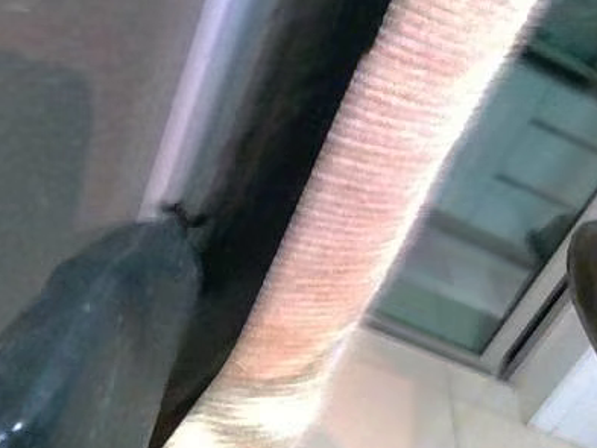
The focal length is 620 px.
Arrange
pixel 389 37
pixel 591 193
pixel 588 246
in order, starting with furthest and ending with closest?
pixel 591 193 > pixel 588 246 > pixel 389 37

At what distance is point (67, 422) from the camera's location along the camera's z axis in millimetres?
59

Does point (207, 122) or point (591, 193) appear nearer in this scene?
point (207, 122)

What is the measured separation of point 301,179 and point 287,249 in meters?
0.011

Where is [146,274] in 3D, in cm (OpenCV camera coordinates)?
(-1.8, 0.6, 7.5)

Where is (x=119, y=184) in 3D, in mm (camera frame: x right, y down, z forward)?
(-29, -6, 101)

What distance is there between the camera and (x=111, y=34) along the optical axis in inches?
3.43

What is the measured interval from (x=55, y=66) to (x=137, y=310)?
0.130 ft

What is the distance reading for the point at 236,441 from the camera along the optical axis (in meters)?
0.105

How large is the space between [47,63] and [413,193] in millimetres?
54

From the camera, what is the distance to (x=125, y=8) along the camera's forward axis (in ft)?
0.282

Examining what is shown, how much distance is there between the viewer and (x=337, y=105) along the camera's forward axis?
7.3 cm

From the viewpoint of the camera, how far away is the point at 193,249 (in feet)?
0.276

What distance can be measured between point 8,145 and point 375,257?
0.057 meters

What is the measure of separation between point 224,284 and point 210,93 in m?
0.027

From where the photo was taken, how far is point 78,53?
0.087 m

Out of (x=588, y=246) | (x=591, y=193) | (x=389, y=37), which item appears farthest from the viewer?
(x=591, y=193)

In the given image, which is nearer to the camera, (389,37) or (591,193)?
(389,37)

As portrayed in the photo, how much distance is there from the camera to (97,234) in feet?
0.346

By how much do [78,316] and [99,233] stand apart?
0.144 feet

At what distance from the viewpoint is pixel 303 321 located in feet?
0.304

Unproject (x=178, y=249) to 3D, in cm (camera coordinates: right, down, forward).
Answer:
(-1.5, 0.3, 8.0)
